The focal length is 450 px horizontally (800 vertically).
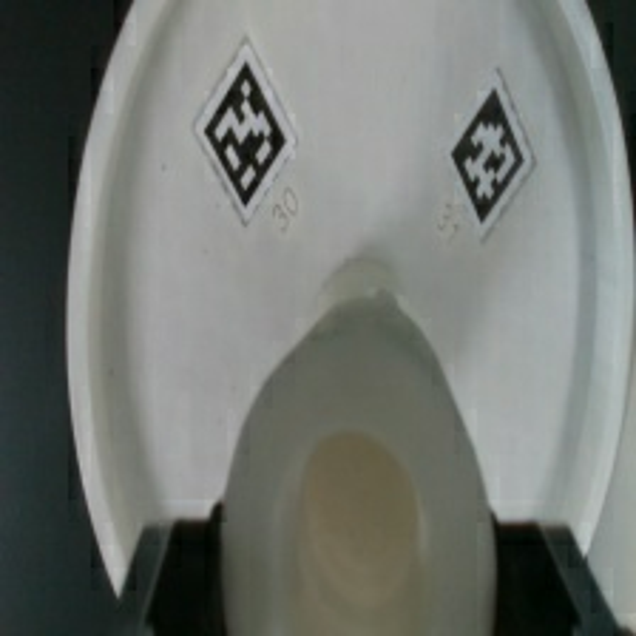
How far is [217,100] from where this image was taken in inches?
6.35

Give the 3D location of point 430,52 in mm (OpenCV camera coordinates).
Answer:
(40, -54, 166)

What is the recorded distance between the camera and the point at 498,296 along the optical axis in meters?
0.183

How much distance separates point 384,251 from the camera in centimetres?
17.5

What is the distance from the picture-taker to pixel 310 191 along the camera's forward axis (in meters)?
0.169

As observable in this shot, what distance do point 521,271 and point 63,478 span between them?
189mm

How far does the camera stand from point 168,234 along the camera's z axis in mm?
167

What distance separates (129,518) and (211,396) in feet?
0.139

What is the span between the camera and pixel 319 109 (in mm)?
165

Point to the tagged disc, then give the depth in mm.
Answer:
(157,285), 169 mm

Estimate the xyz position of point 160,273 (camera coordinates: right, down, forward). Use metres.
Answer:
(-0.061, -0.008, 0.169)

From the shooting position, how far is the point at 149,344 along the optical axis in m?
0.172

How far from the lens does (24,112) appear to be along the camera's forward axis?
15.9cm

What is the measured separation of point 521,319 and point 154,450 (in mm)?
151

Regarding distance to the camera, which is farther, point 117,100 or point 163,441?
point 163,441

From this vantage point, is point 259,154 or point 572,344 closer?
point 259,154

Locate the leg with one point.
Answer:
[356, 427]

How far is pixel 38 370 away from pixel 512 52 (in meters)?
0.192

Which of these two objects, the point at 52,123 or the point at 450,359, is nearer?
the point at 52,123
